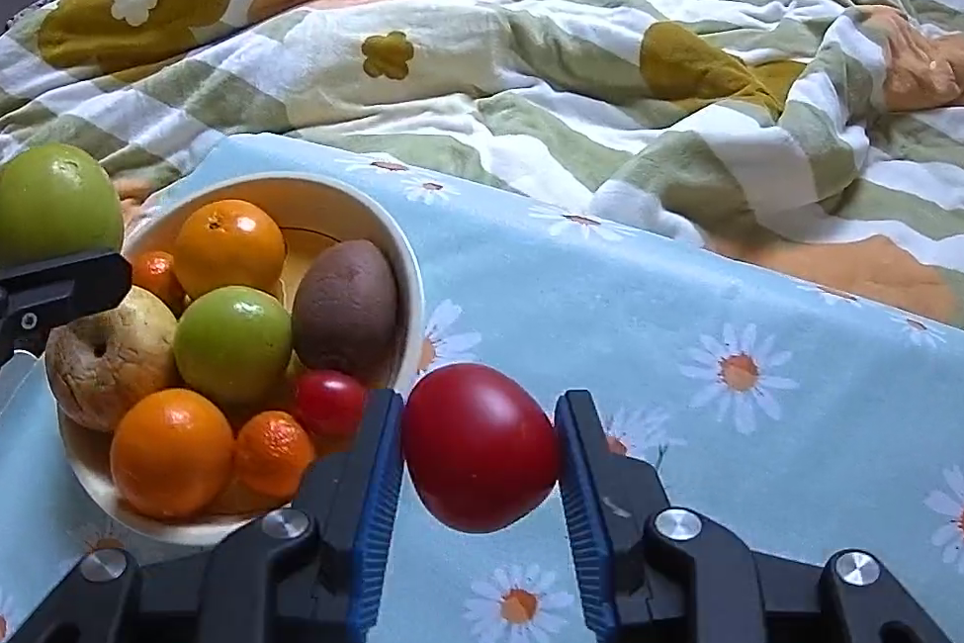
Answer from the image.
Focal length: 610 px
Right or left: which direction should I push the green fruit @ x=46, y=204 to close its gap with the photo's centre line?
Right.
Poking the white bowl @ x=315, y=213 so it moves toward the image's vertical centre line: right or left side?
Left.
If the red fruit @ x=481, y=449 and the tomato @ x=326, y=401 were swept leftward together in the camera's view, which of the red fruit @ x=481, y=449 or the tomato @ x=326, y=401 would be at the back, liable to be bumped from behind?
The red fruit.
Splitting the image with a vertical line between the green fruit @ x=46, y=204 and the red fruit @ x=481, y=449, is the green fruit @ x=46, y=204 in the right or left part?
Left.
Turned upside down by a half turn, would the image show the tomato @ x=326, y=401 in its right half?
Yes.
